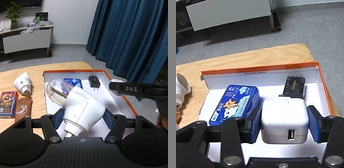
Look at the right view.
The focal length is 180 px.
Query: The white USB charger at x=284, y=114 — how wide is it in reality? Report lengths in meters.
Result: 0.032
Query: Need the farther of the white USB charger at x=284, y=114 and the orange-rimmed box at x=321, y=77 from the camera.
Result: orange-rimmed box
